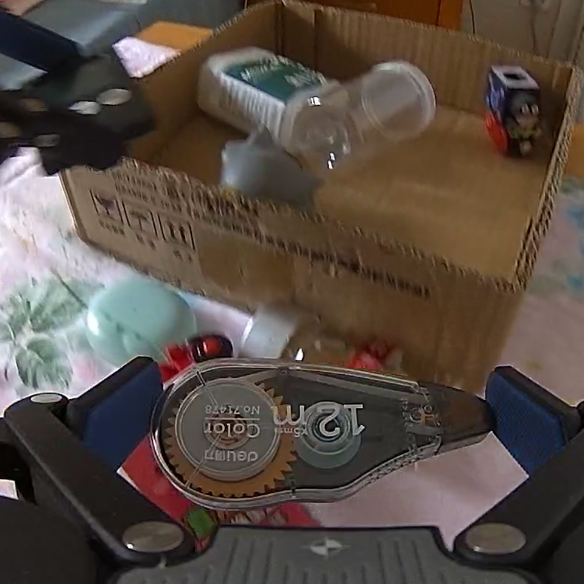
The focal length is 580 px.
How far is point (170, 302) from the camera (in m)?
0.28
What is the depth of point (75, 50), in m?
0.25
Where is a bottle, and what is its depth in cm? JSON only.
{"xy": [351, 121], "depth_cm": 33.4}
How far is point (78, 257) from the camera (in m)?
0.33
